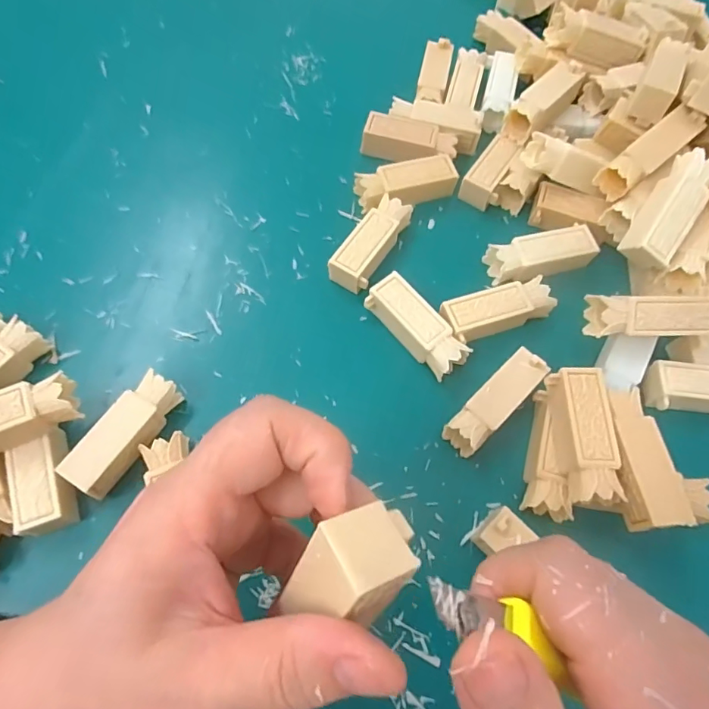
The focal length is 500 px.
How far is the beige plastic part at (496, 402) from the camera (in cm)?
25.8
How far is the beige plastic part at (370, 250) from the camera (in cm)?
29.5
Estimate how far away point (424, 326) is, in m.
0.264
